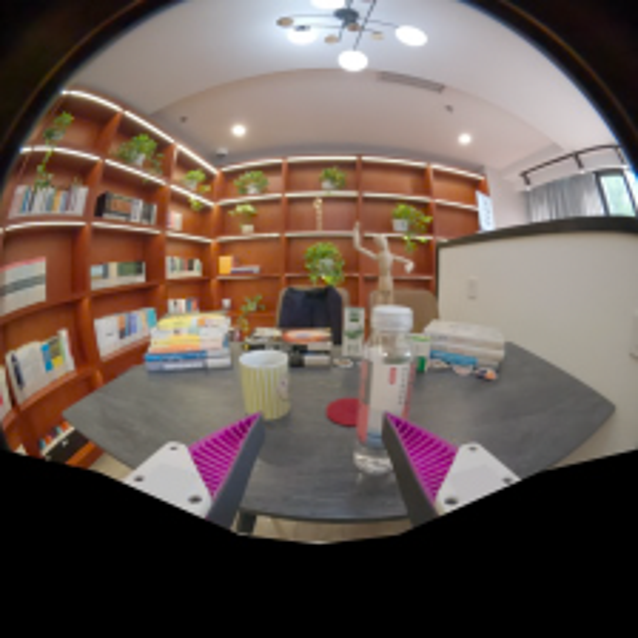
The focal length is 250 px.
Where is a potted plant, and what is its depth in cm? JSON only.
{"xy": [323, 269], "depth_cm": 248.2}
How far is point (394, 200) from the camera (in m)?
2.467
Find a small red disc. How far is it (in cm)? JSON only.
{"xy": [348, 411], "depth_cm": 39.4}
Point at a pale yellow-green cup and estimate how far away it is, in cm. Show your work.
Pixel: (266, 380)
Edges: (243, 385), (289, 385)
Apparent size = 289 - 243 = 46 px
Actual size ≈ 7.1 cm
Distance from the camera = focal length · actual size / apparent size = 250 · 7.1 / 46 = 38.6 cm
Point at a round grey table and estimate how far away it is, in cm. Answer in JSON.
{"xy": [172, 414], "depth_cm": 34.8}
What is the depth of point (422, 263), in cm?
262.1
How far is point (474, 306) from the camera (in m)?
1.027
